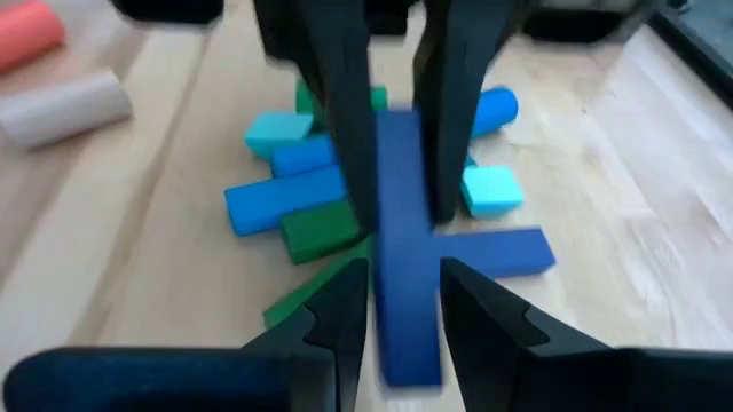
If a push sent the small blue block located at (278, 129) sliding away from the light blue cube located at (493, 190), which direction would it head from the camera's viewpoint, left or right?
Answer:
Left.
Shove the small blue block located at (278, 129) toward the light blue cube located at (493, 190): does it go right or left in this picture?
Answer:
Right.
